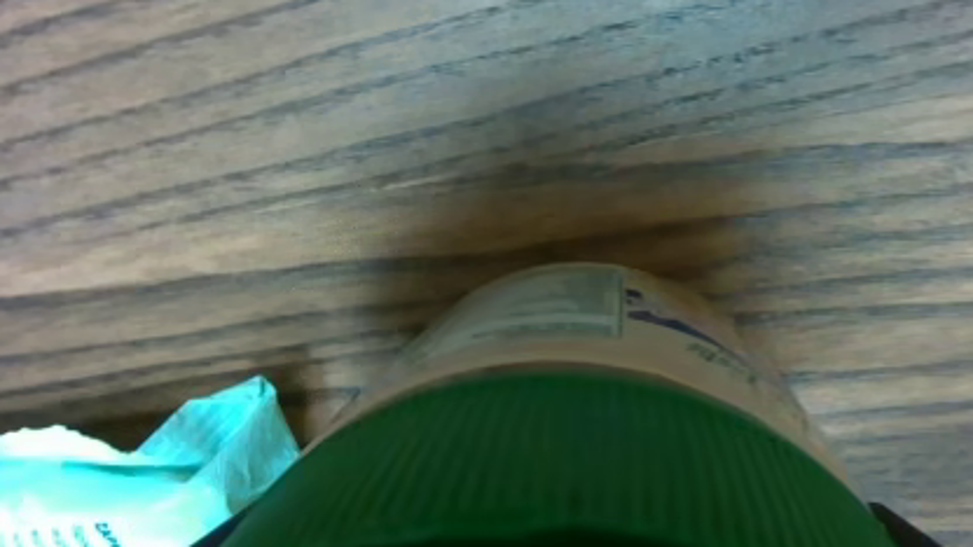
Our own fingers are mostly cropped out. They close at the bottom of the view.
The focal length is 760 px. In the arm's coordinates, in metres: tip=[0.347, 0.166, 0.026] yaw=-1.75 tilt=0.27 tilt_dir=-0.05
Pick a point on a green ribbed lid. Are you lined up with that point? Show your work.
Green ribbed lid: pixel (550, 524)
Going straight down, the gripper lands at: (585, 438)
Gap right in the picture ~ -0.001 m
Gap up in the picture ~ 0.022 m (as if seen from straight overhead; perspective puts the point's pixel below the landing spot)
Picture right, in the arm's axes = (cos(yaw), sin(yaw)) = (cos(-1.75), sin(-1.75)) = (-0.178, -0.984)
Picture up, in the arm's axes = (-sin(yaw), cos(yaw)) = (0.984, -0.178)
Move = gap right * picture right + gap up * picture up = -0.001 * (-0.178, -0.984) + 0.022 * (0.984, -0.178) = (0.022, -0.003) m
Target = tip + move = (0.347, 0.166) + (0.022, -0.003) = (0.369, 0.163) m
Distance to move = sqrt(0.022**2 + (-0.003)**2) = 0.022 m
Lined up (within 0.02 m)? 0.022 >= 0.02, so no
